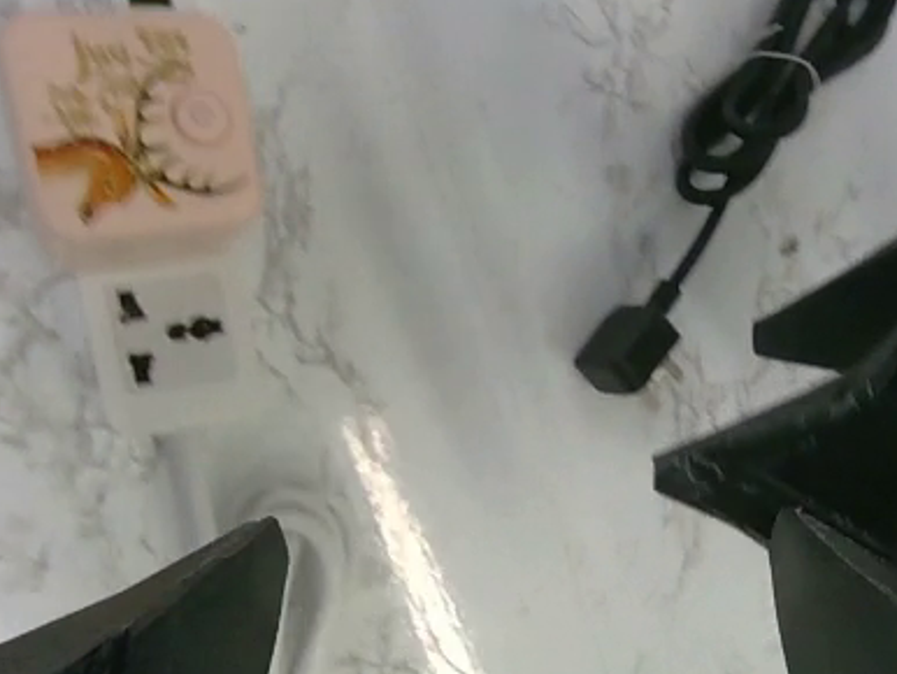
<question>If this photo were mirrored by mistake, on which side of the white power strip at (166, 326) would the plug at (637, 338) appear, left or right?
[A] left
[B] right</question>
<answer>A</answer>
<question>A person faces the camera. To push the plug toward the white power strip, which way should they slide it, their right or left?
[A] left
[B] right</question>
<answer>B</answer>
